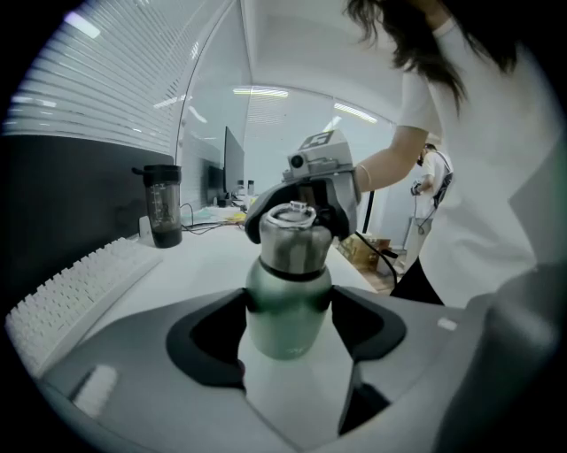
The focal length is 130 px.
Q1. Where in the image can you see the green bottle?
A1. (286, 333)

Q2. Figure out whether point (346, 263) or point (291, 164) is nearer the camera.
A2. Looks like point (291, 164).

